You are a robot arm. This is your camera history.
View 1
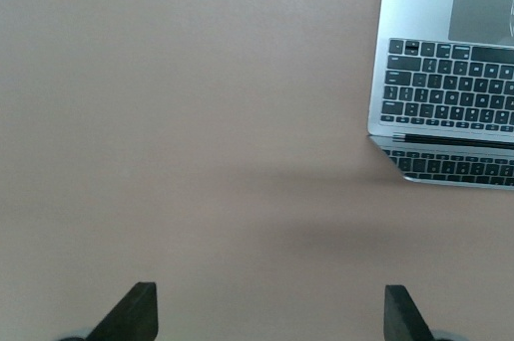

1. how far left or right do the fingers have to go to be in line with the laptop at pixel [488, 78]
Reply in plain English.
Laterally, the laptop at pixel [488, 78] lies away from the gripper tips by 24.3 centimeters to the right.
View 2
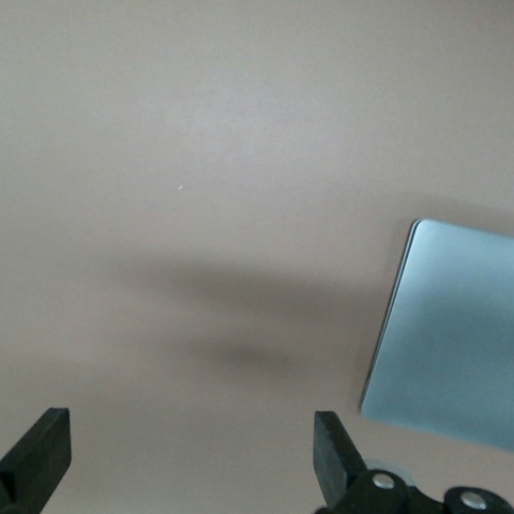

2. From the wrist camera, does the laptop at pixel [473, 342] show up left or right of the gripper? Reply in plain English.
Compared with the jaws, the laptop at pixel [473, 342] is off to the right.
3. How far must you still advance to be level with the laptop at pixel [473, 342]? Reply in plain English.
Ignoring sideways offset, the laptop at pixel [473, 342] is ahead of the fingertips along the gripper's axis by 23.8 centimeters.
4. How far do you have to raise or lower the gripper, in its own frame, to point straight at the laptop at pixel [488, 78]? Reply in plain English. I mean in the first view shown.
In the gripper frame, the vertical correction needed to align with the laptop at pixel [488, 78] is 11.9 centimeters up.
